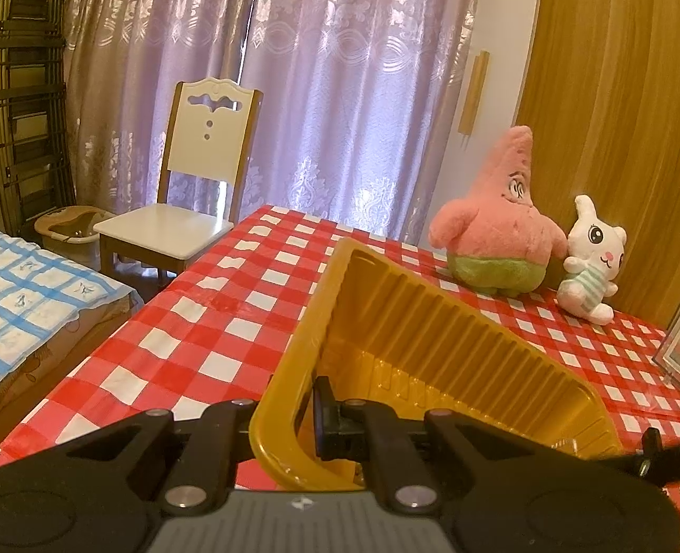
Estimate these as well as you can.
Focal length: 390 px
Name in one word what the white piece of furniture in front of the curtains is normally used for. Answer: Sitting
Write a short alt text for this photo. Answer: A robot gripper holds its jaws at a yellow plastic bin on a checkered table, with two plush toys and a chair behind it.
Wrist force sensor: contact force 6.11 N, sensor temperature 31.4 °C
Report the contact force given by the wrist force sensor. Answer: 6.11 N
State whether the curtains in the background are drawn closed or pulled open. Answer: The curtains are drawn closed.
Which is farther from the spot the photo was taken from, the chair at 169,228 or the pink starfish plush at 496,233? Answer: the chair
